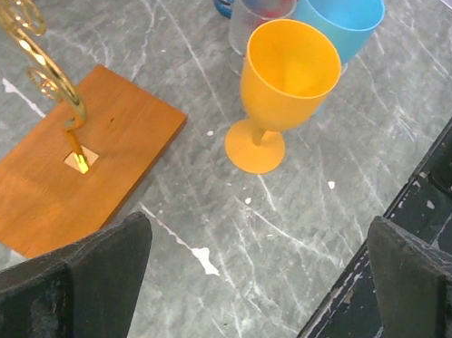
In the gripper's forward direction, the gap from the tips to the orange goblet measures 251 millimeters.
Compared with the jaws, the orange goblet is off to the right.
